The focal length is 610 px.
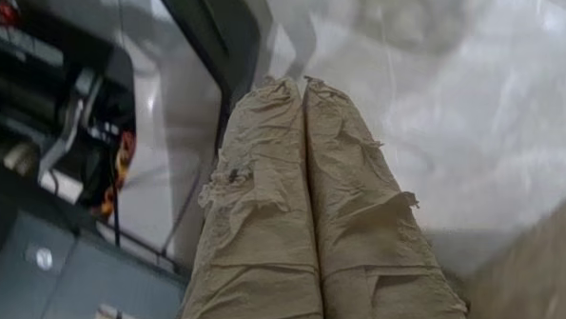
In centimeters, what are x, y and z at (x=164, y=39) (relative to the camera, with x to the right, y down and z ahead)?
(-11.0, -11.0, 55.4)

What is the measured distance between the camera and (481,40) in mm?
740

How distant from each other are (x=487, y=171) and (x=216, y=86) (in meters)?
0.46

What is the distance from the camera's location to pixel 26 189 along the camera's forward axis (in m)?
0.41

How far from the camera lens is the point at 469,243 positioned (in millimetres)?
968

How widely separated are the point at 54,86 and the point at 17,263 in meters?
0.26

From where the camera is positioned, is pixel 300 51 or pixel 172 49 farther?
pixel 300 51

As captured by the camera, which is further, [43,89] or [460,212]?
[460,212]

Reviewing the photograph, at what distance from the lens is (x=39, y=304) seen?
428 mm

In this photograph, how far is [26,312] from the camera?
43.0cm

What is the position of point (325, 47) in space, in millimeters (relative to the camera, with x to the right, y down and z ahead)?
(54, -146, 795)

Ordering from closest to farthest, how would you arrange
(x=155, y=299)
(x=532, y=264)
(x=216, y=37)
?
(x=155, y=299) → (x=216, y=37) → (x=532, y=264)

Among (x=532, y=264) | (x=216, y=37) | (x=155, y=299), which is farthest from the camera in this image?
(x=532, y=264)

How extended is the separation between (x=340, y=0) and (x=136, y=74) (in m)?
0.29

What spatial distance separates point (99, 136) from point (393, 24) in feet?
1.23

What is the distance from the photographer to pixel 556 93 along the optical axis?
0.76 meters

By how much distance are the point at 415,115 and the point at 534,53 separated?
167 millimetres

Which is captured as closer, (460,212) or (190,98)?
(190,98)

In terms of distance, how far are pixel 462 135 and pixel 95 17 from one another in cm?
51.2

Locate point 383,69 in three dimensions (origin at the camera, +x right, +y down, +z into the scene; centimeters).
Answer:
(12.8, -11.7, 79.7)

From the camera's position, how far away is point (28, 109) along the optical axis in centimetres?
66.0

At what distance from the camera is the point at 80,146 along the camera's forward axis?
68.3 cm

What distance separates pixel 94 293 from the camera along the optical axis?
16.69 inches
